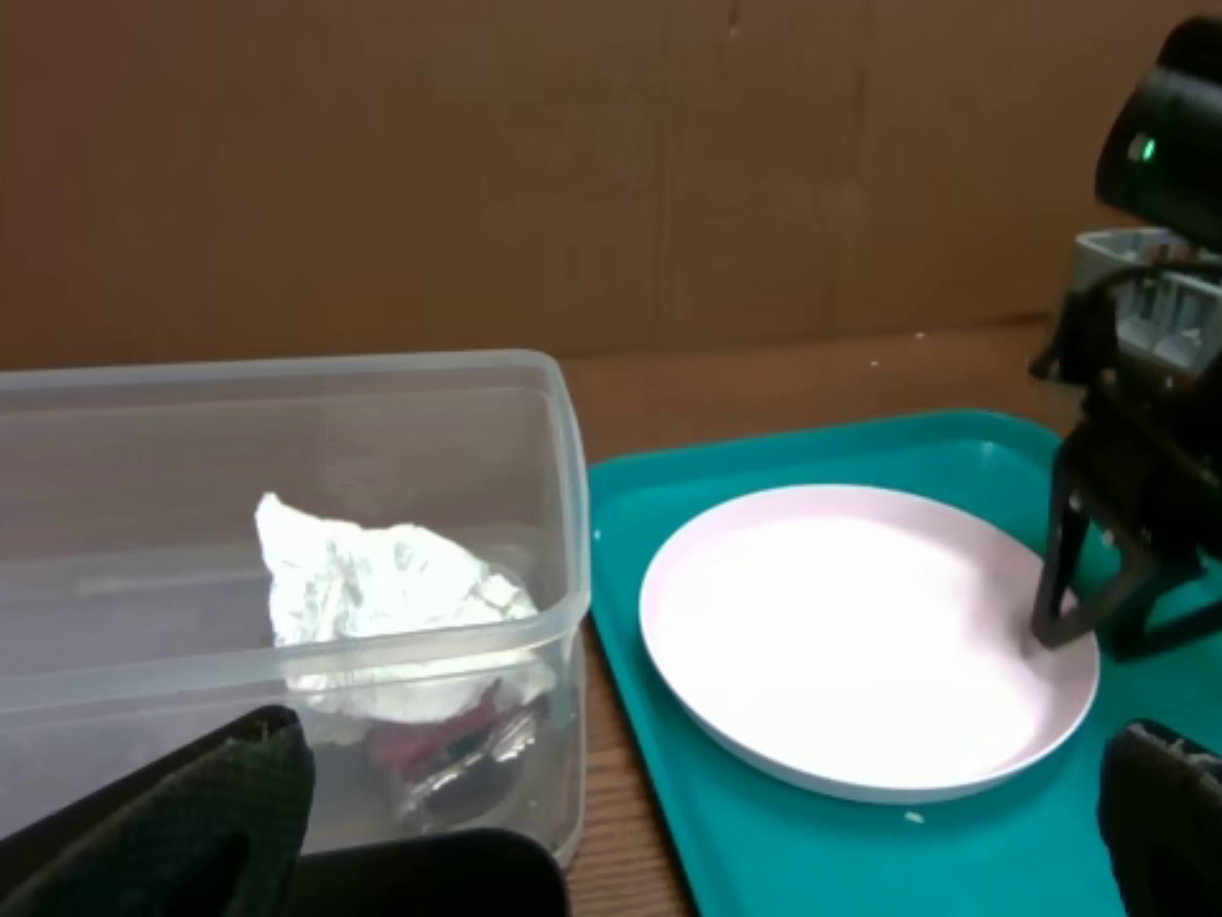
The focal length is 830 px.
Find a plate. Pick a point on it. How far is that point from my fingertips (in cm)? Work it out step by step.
Where the fingertips would meet: at (702, 754), depth: about 9.5 cm
Plate: at (851, 661), depth: about 34.4 cm
Ahead = object depth - fingertip depth = 34.4 - 9.5 = 24.9 cm
Right of the fingertips: about 5.9 cm
Down from the fingertips: about 4.9 cm
Total distance = sqrt(ahead^2 + right^2 + down^2) = sqrt(24.9^2 + 5.9^2 + 4.9^2) = 26.1 cm
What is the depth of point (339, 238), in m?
0.535
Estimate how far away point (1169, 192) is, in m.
0.244
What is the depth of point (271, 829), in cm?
8.7
